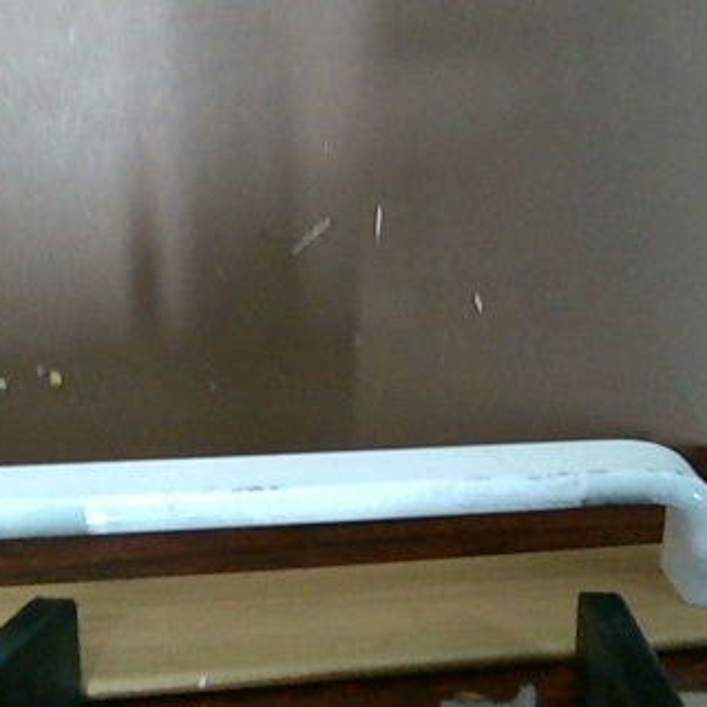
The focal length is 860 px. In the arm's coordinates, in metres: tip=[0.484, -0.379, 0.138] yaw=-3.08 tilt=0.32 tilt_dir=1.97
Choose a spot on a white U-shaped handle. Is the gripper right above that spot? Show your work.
White U-shaped handle: at (252, 500)
Spot straight below the gripper: (302, 314)
Offset right in the image ≈ -0.013 m
Offset up in the image ≈ 0.019 m (measured parallel to the ground, though from here the point appears below the landing spot)
Image right, in the arm's axes = (cos(yaw), sin(yaw)) = (cos(-3.08), sin(-3.08)) = (-0.998, -0.062)
Image up, in the arm's axes = (-sin(yaw), cos(yaw)) = (0.062, -0.998)
Move = offset right × image right + offset up × image up = -0.013 × (-0.998, -0.062) + 0.019 × (0.062, -0.998) = (0.014, -0.018) m
New position = tip + move = (0.484, -0.379) + (0.014, -0.018) = (0.498, -0.397) m
Length of the move = √(0.014² + (-0.018)²) = 0.023 m
Lined up (within 0.02 m)? 0.023 ≥ 0.02, so no
